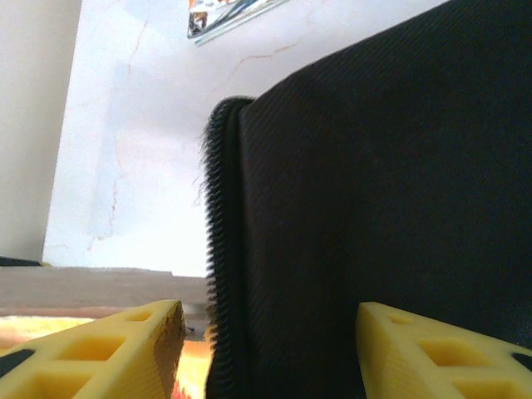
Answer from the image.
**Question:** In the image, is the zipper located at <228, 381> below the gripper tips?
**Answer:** Yes.

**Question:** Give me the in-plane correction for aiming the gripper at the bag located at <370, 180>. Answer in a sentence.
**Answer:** The gripper is lined up with the bag located at <370, 180> once it moves 3.0 cm to the right and 3.4 cm up.

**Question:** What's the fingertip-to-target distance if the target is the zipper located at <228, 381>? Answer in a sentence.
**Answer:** The gap between the jaw tips and the zipper located at <228, 381> is about 2.3 cm.

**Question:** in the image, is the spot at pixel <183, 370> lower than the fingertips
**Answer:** Yes.

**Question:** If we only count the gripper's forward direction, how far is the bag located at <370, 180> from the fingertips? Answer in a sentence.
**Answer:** Counting only the direction the gripper points, the bag located at <370, 180> is ahead of the jaw tips by 2.1 cm.

